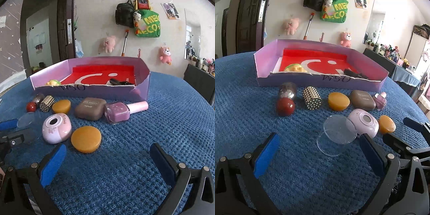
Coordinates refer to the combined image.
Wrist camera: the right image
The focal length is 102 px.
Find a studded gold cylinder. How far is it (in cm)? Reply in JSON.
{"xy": [312, 98], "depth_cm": 14.9}
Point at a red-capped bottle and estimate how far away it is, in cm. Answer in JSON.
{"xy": [286, 101], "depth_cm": 13.3}
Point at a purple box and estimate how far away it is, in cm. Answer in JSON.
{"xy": [320, 83], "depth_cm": 19.6}
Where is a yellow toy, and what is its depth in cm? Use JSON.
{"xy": [295, 68], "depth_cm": 17.1}
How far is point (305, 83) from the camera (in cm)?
19.0
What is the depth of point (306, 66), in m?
0.29
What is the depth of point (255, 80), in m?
0.19
